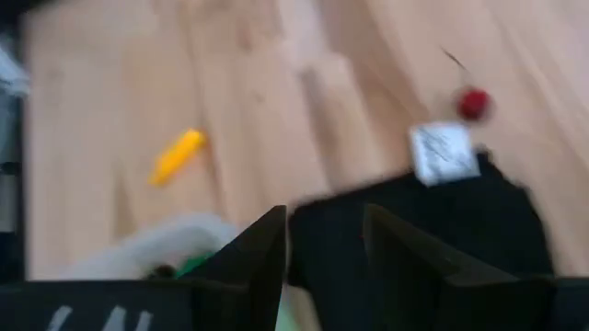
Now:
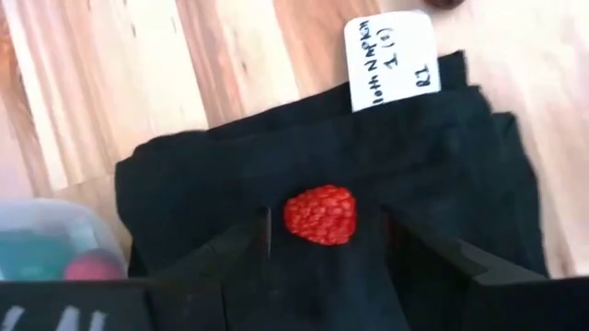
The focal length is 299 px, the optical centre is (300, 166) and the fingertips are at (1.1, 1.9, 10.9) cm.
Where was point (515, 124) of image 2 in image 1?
[528, 195]
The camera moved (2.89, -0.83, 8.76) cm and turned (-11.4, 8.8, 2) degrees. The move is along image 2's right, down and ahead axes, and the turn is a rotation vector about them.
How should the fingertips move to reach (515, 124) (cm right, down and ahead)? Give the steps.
Same point in image 1: (528, 195)
Lens distortion: small
With the camera's turn undone = (528, 195) rotated by (11.4, -8.8, -2) degrees = (463, 129)
Disparity in x = 463 − 515 = -52 px
Pixels from centre = 463 − 300 = 163 px
Depth = (focal length × move right − pixels from centre × move ahead) ÷ disparity = (299 × 2.89 − 163 × 8.76) ÷ (-52) = (864.11 − 1427.88) ÷ (-52) = -563.77 ÷ (-52) = 10.8 cm
Right of the camera = (x − centre x) × depth ÷ focal length = (515 − 300) × 10.8 ÷ 299 = 7.8 cm
Down from the camera = (y − centre y) × depth ÷ focal length = (124 − 166) × 10.8 ÷ 299 = -1.5 cm
Offset = (right, down, depth) − fingertips = (7.8, -1.5, 10.8) − (1.1, 1.9, 10.9) = (6.7, -3.4, -0.1) cm
Between the fingers? no
